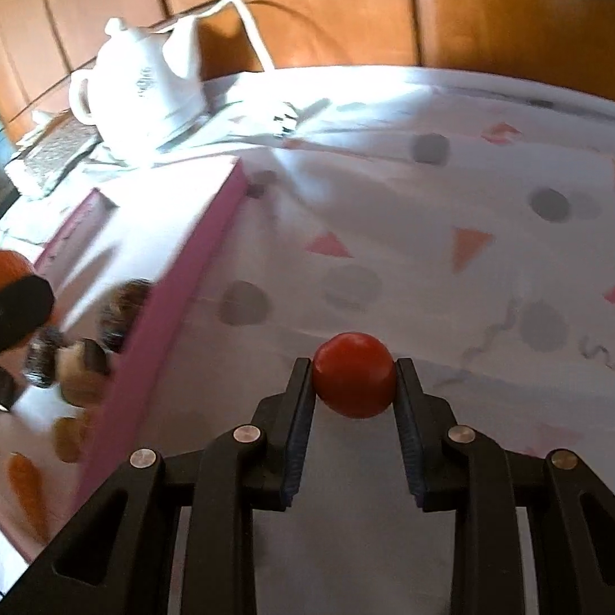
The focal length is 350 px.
For my lab report, what is the width of the small red tomato located at (x=354, y=383)? The small red tomato located at (x=354, y=383) is approximately 0.028m in width.
When you look at this photo, can you tell me which of the two, the small red tomato located at (x=354, y=383) or the cloth-covered table located at (x=557, y=248), is positioned farther away from the camera that took it? Of the pair the small red tomato located at (x=354, y=383) and the cloth-covered table located at (x=557, y=248), the one farther out is the cloth-covered table.
Could you work out the distance between the small red tomato located at (x=354, y=383) and the tray located at (x=190, y=270)? Taking depth into account, the small red tomato located at (x=354, y=383) and the tray located at (x=190, y=270) are 0.129m apart.
